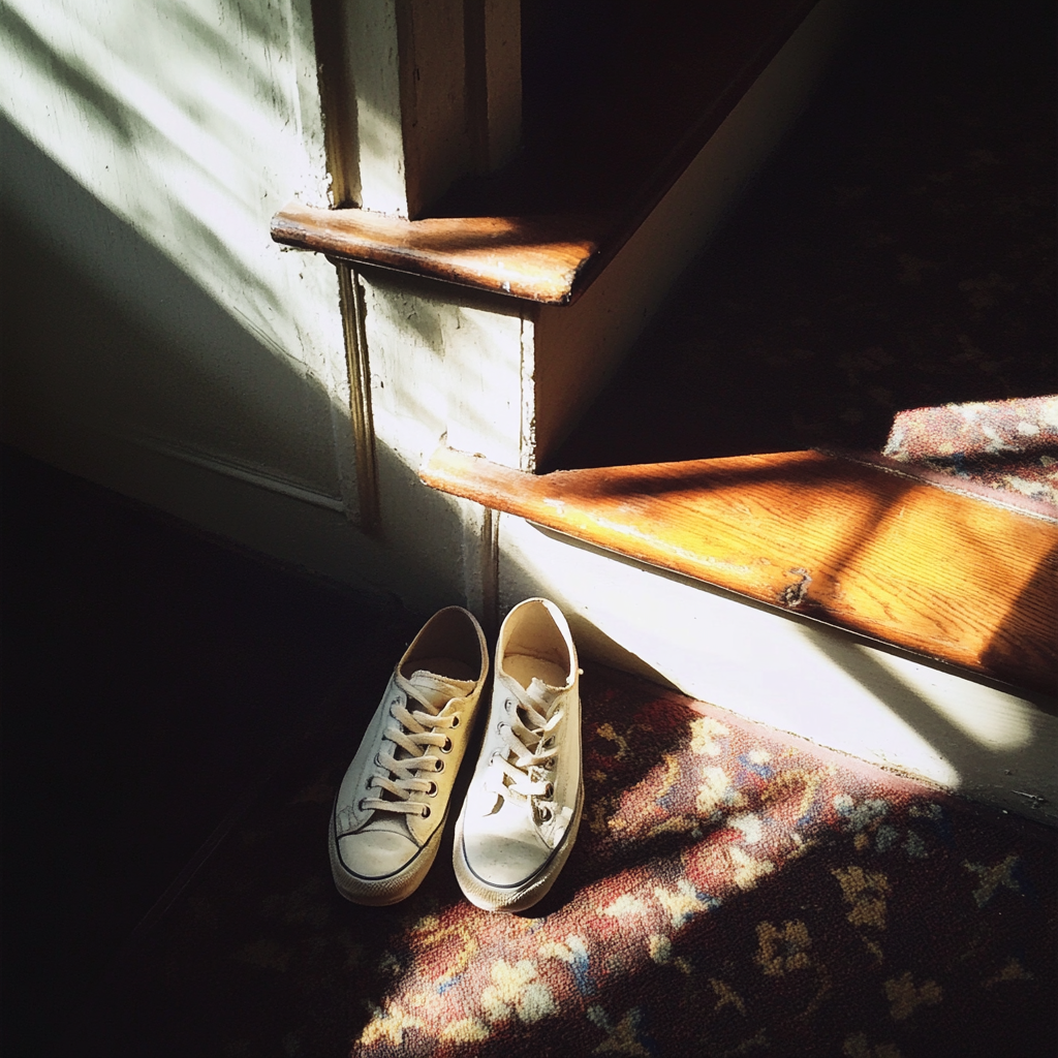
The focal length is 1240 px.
The scene depth at the spot at (x=318, y=520) is 46.3 inches.
The distance between the camera and the white canvas sneaker near (x=524, y=766) comes out to 39.5 inches.
The z-distance from the camera to the rubber toe cap near (x=376, y=852) is 38.2 inches.
